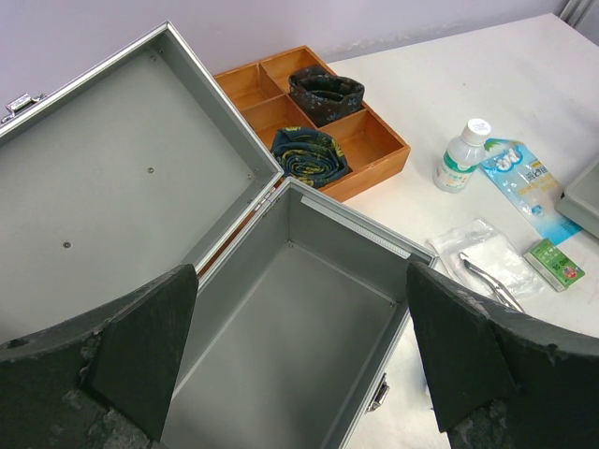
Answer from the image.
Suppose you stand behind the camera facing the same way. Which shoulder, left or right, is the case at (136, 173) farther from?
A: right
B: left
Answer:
A: right
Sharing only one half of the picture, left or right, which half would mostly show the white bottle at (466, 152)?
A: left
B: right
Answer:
B: right
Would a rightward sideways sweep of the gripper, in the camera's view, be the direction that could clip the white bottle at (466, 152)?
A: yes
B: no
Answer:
A: yes
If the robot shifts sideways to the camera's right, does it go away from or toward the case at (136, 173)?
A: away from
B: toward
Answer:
A: away from
